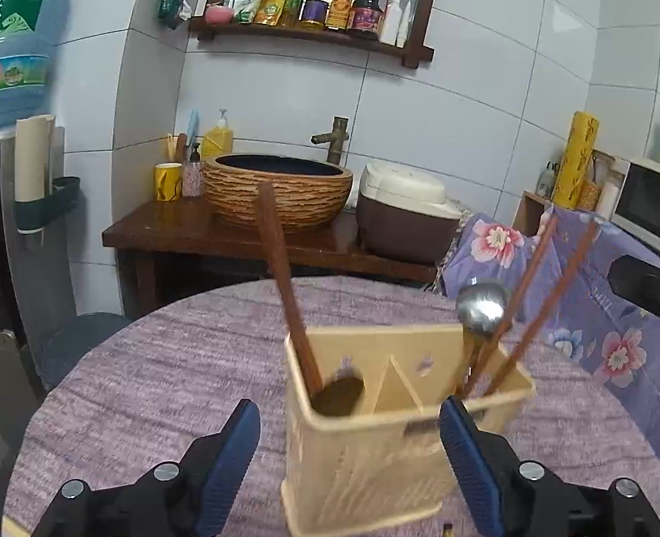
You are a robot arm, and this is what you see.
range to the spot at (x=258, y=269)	107.4 cm
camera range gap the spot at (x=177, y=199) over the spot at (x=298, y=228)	15.3 cm
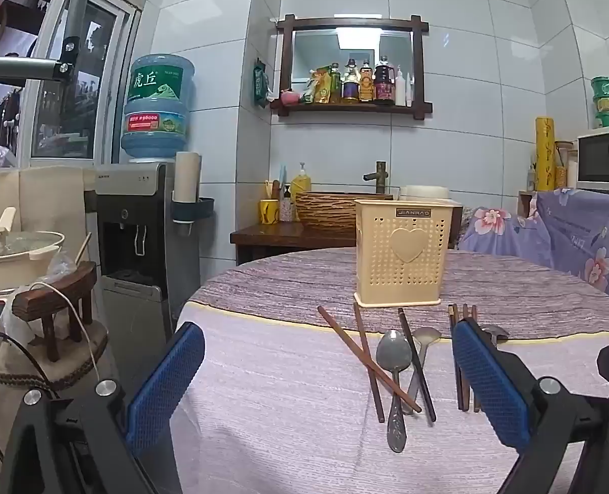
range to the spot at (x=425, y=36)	122.3 cm
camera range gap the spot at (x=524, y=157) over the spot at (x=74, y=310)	81.2 cm
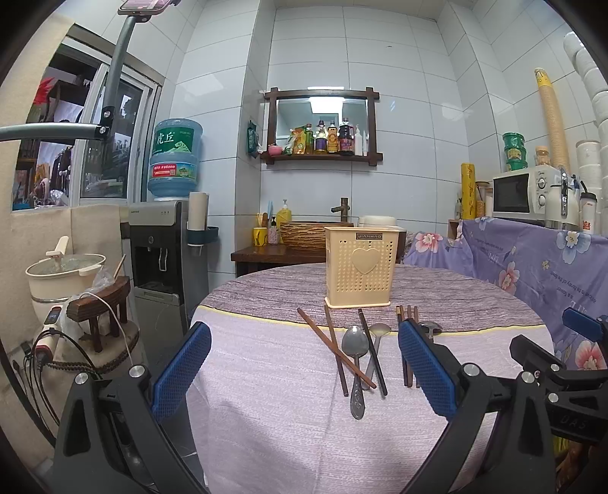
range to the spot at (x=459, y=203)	128.3 cm
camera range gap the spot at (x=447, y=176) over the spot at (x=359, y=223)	29.3 cm
